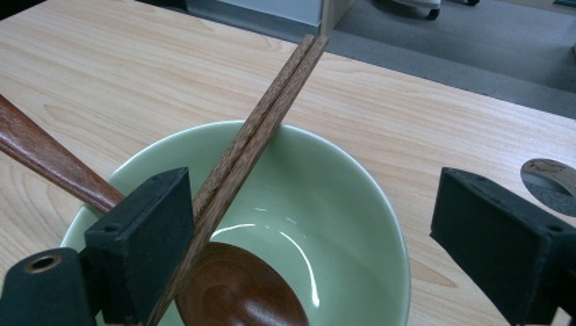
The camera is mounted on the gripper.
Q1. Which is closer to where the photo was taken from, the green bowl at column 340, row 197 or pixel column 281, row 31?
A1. green bowl at column 340, row 197

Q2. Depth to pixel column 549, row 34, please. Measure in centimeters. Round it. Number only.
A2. 152

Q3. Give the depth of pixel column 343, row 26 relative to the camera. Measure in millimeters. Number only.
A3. 1521

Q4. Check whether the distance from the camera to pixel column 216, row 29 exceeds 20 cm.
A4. Yes.

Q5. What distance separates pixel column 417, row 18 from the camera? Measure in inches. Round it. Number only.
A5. 63

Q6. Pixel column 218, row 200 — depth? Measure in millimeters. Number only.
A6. 104

